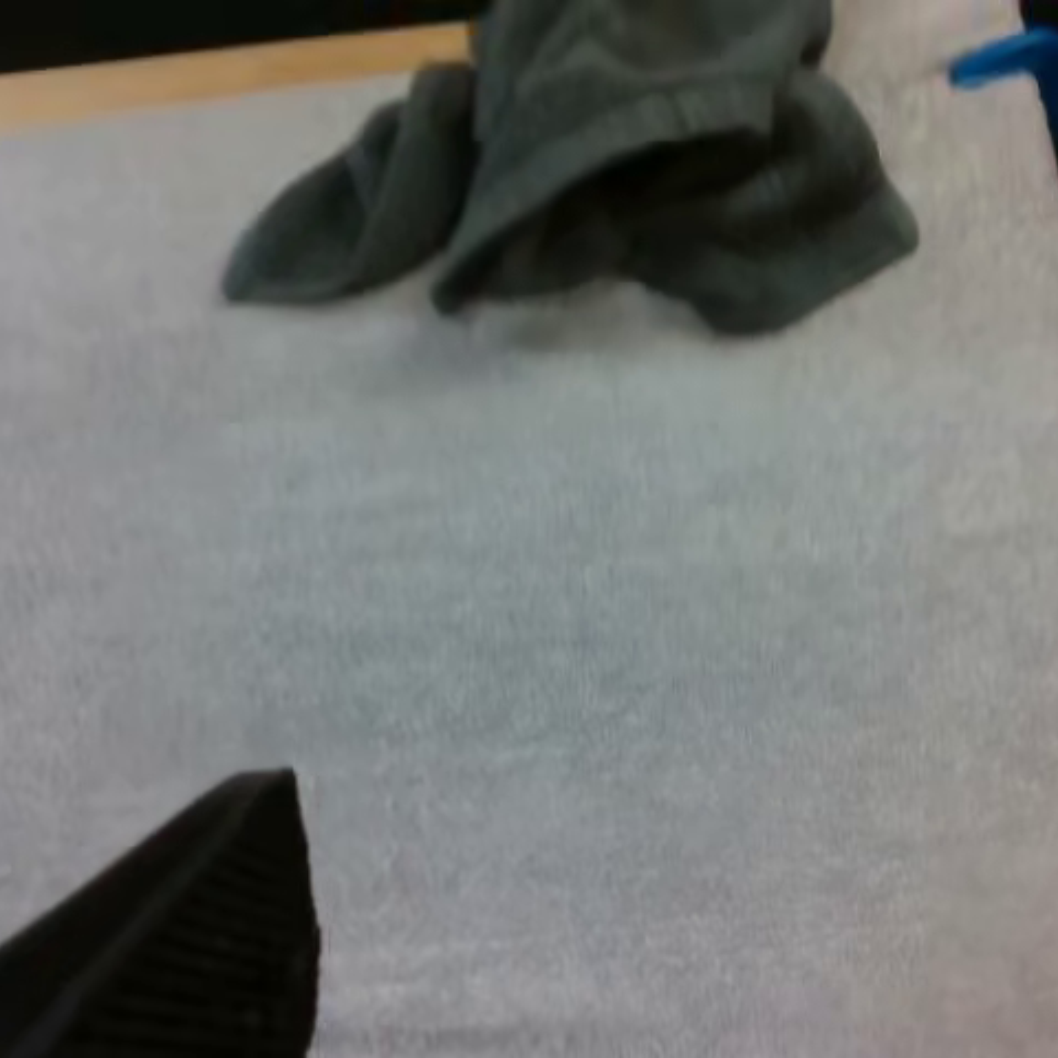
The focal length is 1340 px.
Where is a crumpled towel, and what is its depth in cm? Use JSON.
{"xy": [602, 155], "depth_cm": 51.4}
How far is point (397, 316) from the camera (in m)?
0.59
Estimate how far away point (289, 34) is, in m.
0.70
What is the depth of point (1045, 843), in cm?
44.7
